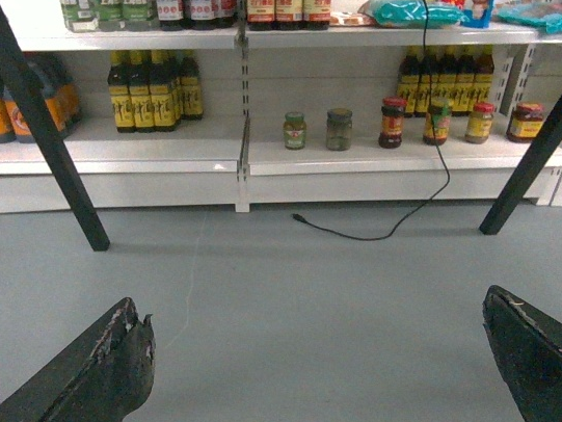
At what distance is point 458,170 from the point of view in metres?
1.172

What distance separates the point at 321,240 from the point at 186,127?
588 millimetres

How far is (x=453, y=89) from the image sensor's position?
140.4 centimetres

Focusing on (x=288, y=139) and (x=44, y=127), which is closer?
(x=44, y=127)

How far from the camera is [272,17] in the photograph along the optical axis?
40.58 inches

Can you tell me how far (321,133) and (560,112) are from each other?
0.629 metres

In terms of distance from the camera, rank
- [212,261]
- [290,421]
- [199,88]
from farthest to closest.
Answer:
[199,88] > [212,261] > [290,421]

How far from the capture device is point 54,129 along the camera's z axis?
80.4 centimetres

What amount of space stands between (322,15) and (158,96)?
1.729 ft

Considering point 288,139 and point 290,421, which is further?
point 288,139

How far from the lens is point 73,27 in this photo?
103.4cm

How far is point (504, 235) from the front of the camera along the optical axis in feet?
3.725

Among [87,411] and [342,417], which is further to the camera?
[342,417]

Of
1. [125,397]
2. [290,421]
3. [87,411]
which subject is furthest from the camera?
[290,421]

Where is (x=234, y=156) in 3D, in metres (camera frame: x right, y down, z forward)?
(-0.129, -0.151, 1.147)

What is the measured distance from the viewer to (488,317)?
101mm

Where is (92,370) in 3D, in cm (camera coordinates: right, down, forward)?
(-3.5, 3.0, 7.6)

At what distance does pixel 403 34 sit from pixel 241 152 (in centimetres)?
51.6

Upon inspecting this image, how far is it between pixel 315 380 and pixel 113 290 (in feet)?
1.611

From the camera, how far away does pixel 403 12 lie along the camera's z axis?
1011 millimetres

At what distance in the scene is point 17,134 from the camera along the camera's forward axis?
120.8 cm

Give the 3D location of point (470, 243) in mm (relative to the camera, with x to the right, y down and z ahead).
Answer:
(494, 85, 1099)

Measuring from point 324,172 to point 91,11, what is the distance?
0.712m
